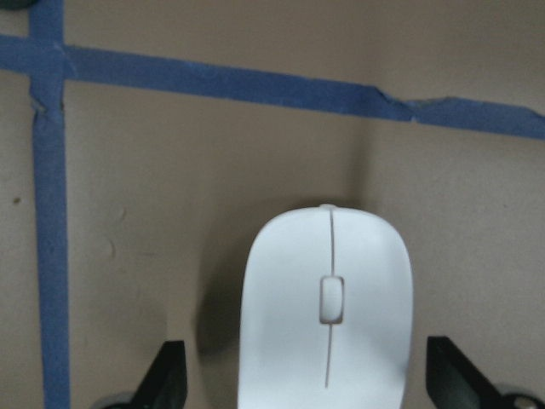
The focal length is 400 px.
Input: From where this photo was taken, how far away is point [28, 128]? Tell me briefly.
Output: I'd estimate 0.125 m.
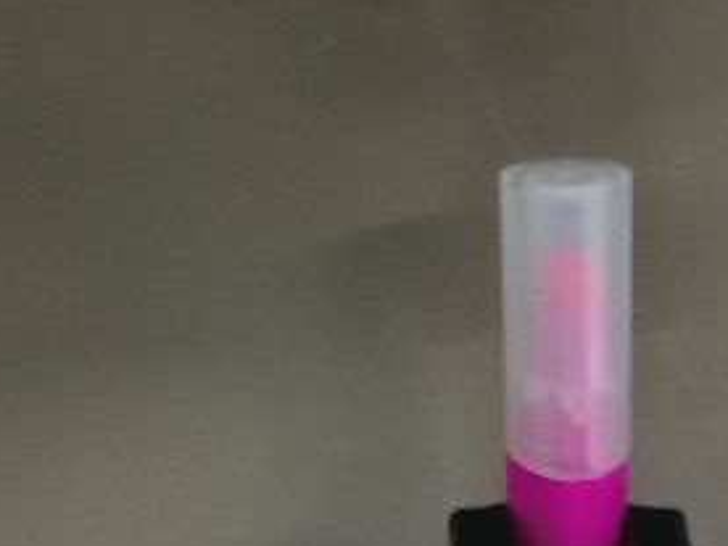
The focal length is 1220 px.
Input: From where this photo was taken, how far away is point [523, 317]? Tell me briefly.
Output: I'd estimate 0.145 m.
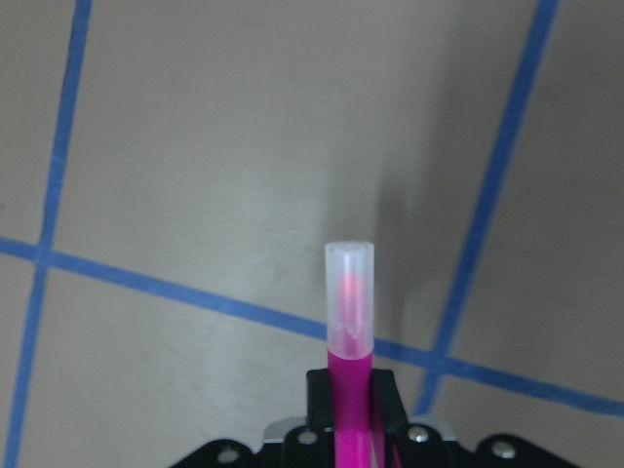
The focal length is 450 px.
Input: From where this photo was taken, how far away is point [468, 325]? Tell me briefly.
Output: I'd estimate 0.255 m.
